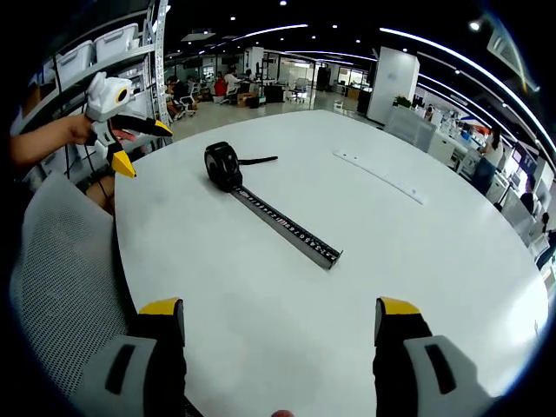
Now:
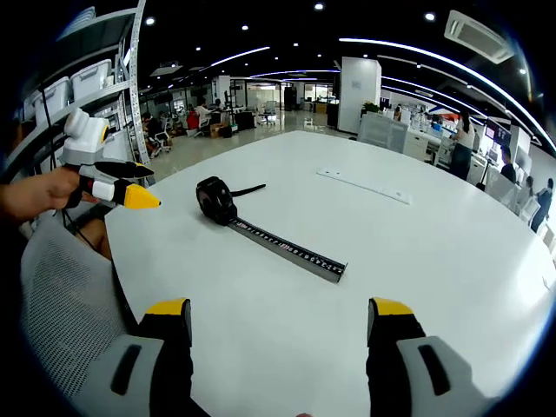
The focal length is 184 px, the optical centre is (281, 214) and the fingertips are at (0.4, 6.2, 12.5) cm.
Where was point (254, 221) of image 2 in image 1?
[257, 191]
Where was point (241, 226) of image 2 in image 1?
[243, 194]
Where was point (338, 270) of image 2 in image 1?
[331, 257]
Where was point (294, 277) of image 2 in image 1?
[288, 258]
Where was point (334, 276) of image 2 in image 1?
[325, 262]
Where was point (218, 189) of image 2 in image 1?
[225, 155]
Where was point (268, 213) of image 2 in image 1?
[275, 186]
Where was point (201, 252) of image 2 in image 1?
[200, 216]
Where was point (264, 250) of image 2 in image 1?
[262, 223]
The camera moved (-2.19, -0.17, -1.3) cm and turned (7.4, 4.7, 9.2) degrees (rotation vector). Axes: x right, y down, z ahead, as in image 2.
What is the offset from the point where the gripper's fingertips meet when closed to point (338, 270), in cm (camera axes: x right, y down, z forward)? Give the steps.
Same point in image 1: (331, 257)
Lens distortion: too large to triangulate
Estimated depth ~ 24.6 cm
Right of the camera ~ 8.2 cm
Down from the camera ~ 8.1 cm
From the fingertips = (right, down, depth) - fingertips = (8.2, 8.1, 24.6) - (0.4, 6.2, 12.5) = (7.8, 1.9, 12.1) cm
Would the fingertips close on that exact spot? no
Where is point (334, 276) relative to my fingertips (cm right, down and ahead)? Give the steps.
Same point in image 1: (325, 262)
Lens distortion: too large to triangulate
Estimated depth ~ 24.5 cm
Right of the camera ~ 7.6 cm
Down from the camera ~ 8.9 cm
From the fingertips = (right, down, depth) - fingertips = (7.6, 8.9, 24.5) - (0.4, 6.2, 12.5) = (7.2, 2.7, 12.0) cm
Would the fingertips close on that exact spot? no
